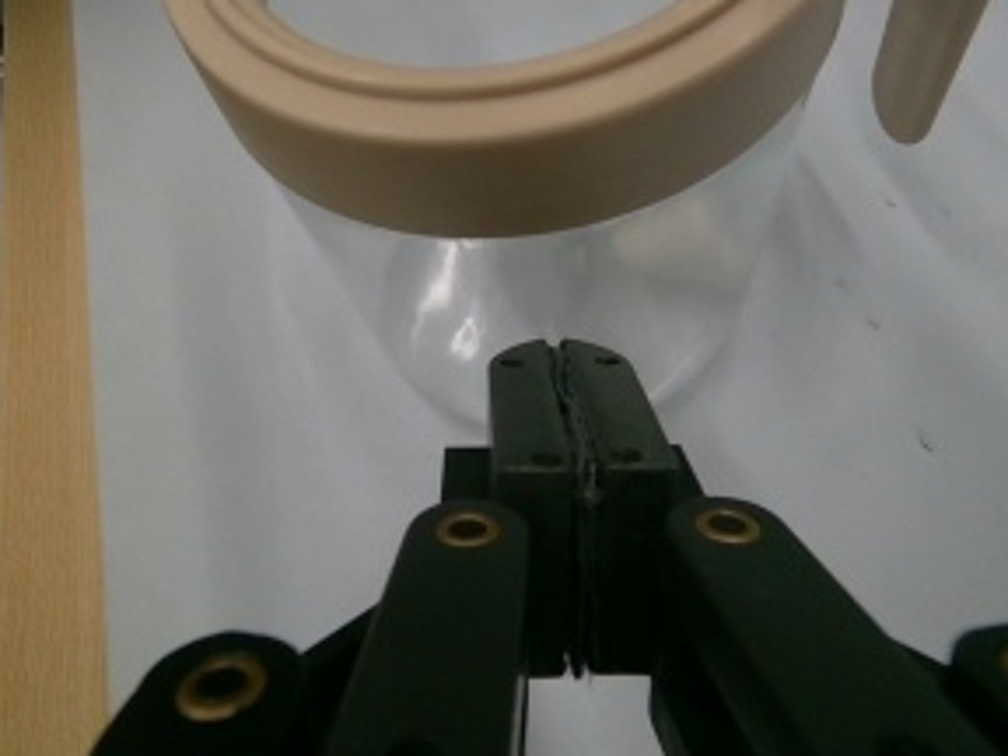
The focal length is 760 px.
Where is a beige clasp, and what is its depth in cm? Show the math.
Location: (936, 19)
Opposite edges: (894, 7), (967, 40)
Span in the image = sqrt((967 - 894)**2 + (40 - 7)**2) = 80 px
Actual span ~ 1.3 cm
Distance from the camera = focal length * actual span / span in the image = 760 * 1.3 / 80 = 12.3 cm
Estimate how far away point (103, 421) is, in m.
0.168
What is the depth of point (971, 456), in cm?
13.9
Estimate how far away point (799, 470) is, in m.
0.142
